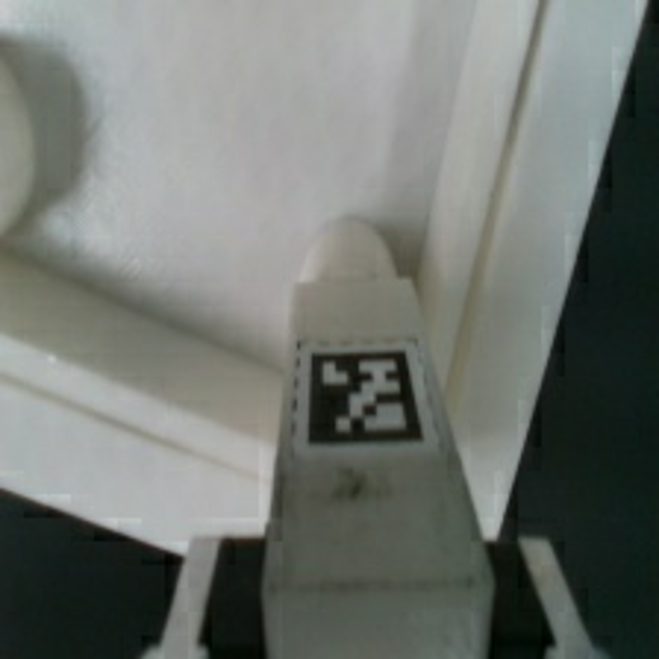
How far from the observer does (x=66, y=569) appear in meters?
0.175

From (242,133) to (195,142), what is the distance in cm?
1.4

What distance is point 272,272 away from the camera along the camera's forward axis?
0.472 ft

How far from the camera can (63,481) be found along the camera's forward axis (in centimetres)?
13.3

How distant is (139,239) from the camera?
141 mm

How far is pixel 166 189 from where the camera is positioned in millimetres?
138

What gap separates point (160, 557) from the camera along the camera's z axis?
0.173m

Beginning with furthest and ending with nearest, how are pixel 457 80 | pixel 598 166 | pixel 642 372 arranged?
1. pixel 642 372
2. pixel 457 80
3. pixel 598 166

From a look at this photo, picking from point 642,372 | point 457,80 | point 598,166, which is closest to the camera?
point 598,166

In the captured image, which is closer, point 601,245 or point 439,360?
point 439,360

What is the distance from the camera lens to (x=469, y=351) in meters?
0.122

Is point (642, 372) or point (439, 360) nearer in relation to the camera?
point (439, 360)

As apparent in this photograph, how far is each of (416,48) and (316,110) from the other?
0.096 ft

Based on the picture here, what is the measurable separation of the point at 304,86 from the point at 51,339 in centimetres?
8.0

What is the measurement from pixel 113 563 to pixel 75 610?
0.073 ft

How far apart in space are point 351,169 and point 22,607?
0.159 metres

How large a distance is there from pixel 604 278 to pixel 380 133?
77 mm

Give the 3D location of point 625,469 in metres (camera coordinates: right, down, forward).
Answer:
(0.102, 0.029, 0.164)

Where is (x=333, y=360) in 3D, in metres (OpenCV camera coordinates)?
(0.000, 0.004, 0.089)

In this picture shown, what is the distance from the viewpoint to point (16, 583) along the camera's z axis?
0.581 feet

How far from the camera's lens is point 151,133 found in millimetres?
134

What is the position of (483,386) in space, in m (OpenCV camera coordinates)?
(0.040, 0.009, 0.124)

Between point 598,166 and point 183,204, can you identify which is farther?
point 183,204
